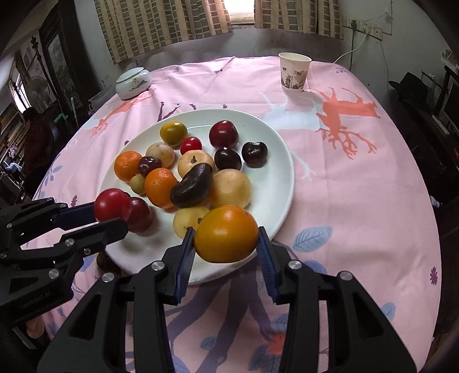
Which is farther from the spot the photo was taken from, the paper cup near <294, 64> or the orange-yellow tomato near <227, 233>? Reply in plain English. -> Checking the paper cup near <294, 64> against the orange-yellow tomato near <227, 233>, the farther from the camera turns out to be the paper cup.
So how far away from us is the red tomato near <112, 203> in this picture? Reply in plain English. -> From where the picture was taken, the red tomato near <112, 203> is about 11.0 cm away.
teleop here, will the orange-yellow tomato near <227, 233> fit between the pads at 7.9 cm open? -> yep
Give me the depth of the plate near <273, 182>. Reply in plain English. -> From where the picture was taken, the plate near <273, 182> is about 19.2 cm away.
